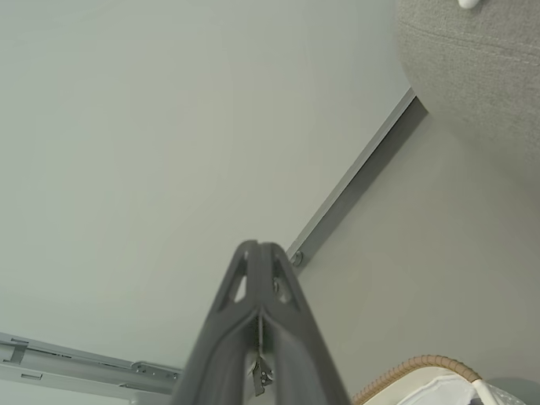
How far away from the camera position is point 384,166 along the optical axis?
0.792 metres

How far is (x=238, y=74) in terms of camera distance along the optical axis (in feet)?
2.011

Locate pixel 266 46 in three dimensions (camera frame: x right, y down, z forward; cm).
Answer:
(-0.6, -24.0, 60.3)

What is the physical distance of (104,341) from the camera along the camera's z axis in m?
0.827

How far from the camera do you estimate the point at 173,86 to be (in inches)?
23.56

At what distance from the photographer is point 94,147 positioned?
61.4 cm

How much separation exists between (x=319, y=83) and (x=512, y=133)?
42.1 cm

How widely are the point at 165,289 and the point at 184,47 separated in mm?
477

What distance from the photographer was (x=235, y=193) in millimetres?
718

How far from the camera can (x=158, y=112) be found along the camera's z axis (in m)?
0.612

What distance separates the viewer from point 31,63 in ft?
1.746

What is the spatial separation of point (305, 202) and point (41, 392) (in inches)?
24.28

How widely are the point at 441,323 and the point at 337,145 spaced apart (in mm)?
342

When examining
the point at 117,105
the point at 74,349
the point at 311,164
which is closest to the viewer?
the point at 117,105

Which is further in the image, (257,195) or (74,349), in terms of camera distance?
(74,349)

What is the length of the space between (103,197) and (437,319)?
57.2cm

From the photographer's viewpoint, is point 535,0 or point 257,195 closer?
point 535,0

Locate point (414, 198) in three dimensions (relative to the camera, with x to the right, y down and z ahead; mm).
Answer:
(252, -5, 689)

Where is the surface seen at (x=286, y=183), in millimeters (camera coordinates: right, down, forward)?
(32, -35, 732)

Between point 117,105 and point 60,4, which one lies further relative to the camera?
point 117,105

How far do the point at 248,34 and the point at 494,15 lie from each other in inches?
16.17

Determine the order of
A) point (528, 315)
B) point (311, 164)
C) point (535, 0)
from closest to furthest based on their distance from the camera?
1. point (535, 0)
2. point (528, 315)
3. point (311, 164)

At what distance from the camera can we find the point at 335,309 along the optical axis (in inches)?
29.13
